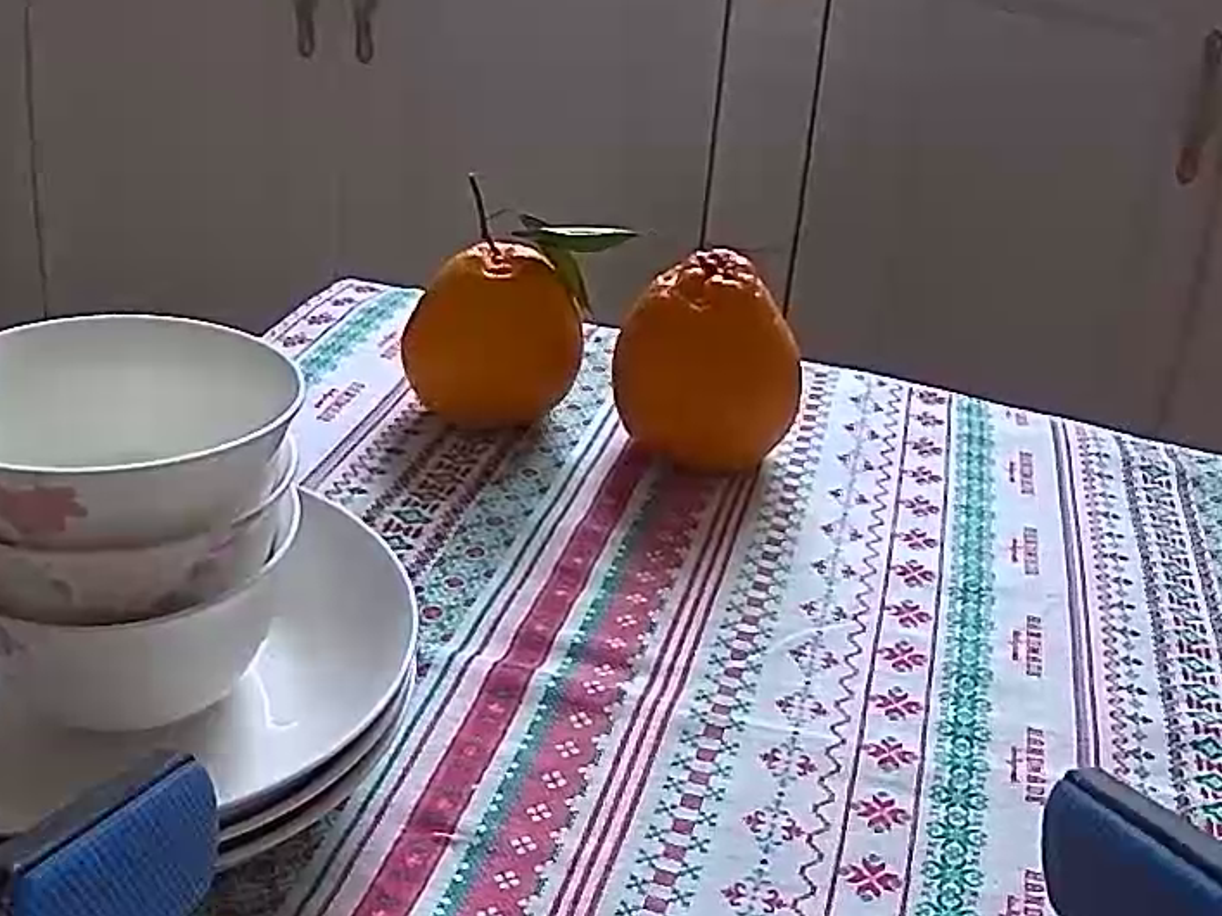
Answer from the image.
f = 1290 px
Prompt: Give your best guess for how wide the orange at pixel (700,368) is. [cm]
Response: I'd estimate 7.7 centimetres.

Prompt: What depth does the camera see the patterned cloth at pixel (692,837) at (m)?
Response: Estimated at 0.366 metres.

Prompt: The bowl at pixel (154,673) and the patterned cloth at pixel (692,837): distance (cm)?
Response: Roughly 15.9 centimetres.

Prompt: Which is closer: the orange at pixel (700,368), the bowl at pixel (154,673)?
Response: The bowl is closer to the camera.

